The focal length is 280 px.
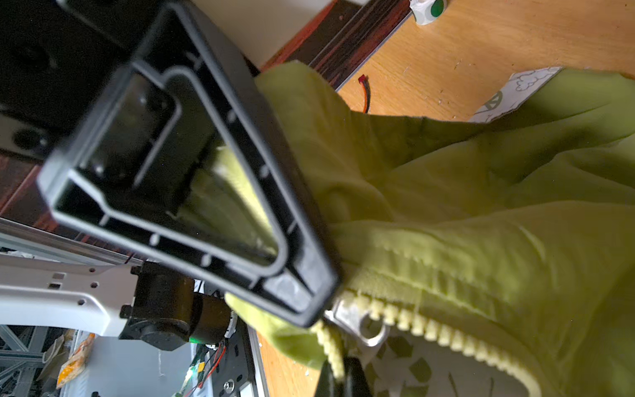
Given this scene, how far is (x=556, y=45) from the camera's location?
318 millimetres

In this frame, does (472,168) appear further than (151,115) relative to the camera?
Yes

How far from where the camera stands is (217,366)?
40.1cm

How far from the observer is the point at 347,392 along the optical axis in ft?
0.23

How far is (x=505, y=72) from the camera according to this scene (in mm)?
344

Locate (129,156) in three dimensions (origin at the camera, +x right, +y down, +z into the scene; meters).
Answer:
(-0.047, -0.010, 0.076)

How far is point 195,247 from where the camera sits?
0.07 metres

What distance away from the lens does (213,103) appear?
0.231 feet

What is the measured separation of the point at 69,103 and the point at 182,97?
0.099ft

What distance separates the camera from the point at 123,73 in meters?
0.08

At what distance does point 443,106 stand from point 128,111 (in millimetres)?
390

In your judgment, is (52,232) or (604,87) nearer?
(604,87)

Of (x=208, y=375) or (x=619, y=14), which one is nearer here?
(x=619, y=14)

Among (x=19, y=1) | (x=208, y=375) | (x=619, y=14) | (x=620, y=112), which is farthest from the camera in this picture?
(x=208, y=375)

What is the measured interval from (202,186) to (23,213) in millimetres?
707

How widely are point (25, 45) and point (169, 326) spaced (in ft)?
1.08

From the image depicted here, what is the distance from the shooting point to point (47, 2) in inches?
2.77

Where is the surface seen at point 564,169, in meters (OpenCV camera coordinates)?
(0.200, -0.022, 0.213)

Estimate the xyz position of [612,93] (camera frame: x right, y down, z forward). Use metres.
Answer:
(0.252, -0.084, 0.225)

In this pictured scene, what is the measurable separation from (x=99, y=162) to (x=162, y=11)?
0.125 ft

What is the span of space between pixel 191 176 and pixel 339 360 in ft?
0.21

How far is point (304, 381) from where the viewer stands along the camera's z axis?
12.69 inches

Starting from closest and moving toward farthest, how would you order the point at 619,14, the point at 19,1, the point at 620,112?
the point at 19,1, the point at 620,112, the point at 619,14
